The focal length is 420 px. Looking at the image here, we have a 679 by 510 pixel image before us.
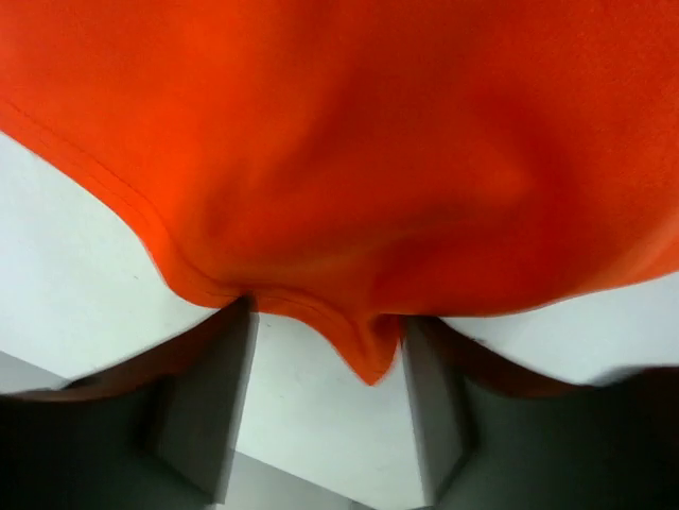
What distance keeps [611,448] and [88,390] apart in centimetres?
7.3

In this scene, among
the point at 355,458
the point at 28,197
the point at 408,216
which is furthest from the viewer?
the point at 355,458

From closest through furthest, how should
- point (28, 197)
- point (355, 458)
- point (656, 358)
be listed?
point (656, 358)
point (28, 197)
point (355, 458)

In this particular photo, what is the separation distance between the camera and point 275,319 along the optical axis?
7.45 inches

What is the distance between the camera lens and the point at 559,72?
0.085m

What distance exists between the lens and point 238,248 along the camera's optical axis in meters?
0.144

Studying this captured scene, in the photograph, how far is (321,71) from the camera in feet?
0.328

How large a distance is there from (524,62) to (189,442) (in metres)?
0.106

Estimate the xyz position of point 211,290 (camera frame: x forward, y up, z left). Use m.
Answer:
(0.170, -0.011, 0.052)

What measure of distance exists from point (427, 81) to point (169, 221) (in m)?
0.104

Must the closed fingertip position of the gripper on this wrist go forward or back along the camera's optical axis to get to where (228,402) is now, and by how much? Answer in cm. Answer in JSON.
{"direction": "back", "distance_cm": 3.5}

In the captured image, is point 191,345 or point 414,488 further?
point 414,488

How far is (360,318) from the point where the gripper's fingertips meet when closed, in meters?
0.015

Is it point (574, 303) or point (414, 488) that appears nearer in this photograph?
point (574, 303)

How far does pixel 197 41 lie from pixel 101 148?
0.200 ft

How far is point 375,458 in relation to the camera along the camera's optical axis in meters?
0.277

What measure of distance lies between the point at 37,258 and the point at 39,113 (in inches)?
3.72

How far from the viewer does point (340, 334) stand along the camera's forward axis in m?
0.165

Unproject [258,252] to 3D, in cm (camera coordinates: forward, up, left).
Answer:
(14.1, 0.3, 2.7)

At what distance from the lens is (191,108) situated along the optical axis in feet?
0.392

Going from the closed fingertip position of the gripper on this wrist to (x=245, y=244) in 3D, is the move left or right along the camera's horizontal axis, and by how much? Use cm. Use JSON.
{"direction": "left", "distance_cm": 2.6}

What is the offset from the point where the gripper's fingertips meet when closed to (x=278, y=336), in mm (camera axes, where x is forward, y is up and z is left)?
(49, -19, 23)

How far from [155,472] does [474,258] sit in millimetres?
94

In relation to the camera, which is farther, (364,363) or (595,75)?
(364,363)

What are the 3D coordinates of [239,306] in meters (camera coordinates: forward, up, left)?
(0.132, -0.014, 0.032)

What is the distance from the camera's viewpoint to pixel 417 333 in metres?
0.112

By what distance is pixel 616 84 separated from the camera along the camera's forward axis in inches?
3.26
